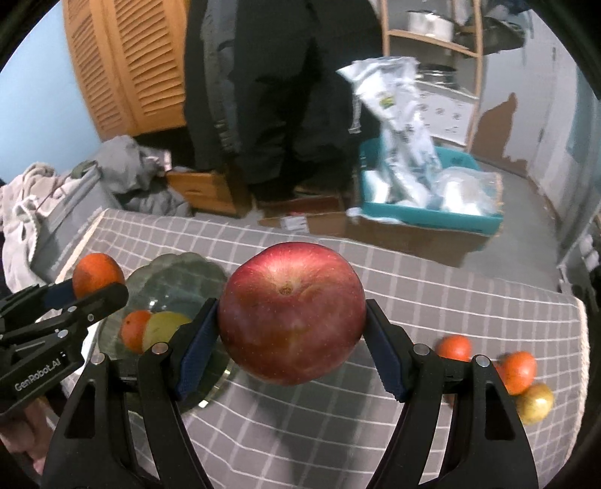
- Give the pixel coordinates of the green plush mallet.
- not visible
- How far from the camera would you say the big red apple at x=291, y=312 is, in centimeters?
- ~8.4 cm
